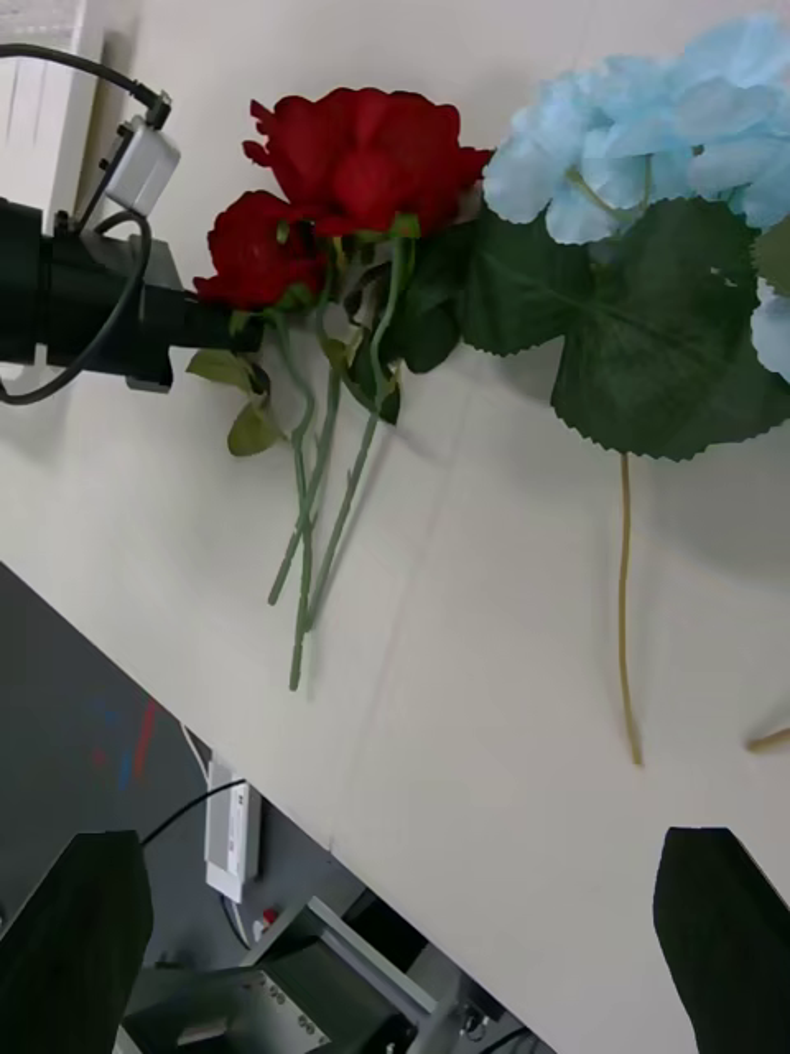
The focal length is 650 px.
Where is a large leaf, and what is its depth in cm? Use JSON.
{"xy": [665, 341], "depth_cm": 22.4}
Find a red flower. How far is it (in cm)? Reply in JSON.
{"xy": [344, 158], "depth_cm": 31.5}
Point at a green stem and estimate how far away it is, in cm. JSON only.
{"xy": [399, 257], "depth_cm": 33.8}
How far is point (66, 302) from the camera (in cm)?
34.3
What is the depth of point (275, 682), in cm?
45.7
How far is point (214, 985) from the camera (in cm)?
51.4
